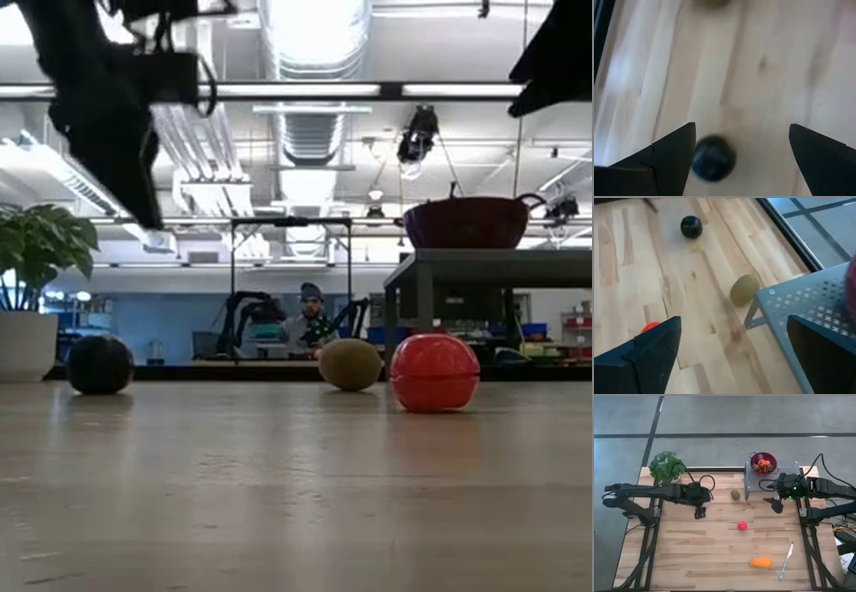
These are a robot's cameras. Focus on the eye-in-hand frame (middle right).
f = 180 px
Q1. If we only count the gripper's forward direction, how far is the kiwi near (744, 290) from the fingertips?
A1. approximately 24.7cm

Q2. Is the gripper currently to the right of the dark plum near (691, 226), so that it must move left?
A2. yep

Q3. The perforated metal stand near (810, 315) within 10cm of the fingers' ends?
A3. nope

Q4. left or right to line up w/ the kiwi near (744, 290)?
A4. right

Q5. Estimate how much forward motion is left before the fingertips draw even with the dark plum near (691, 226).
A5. approximately 39.2cm

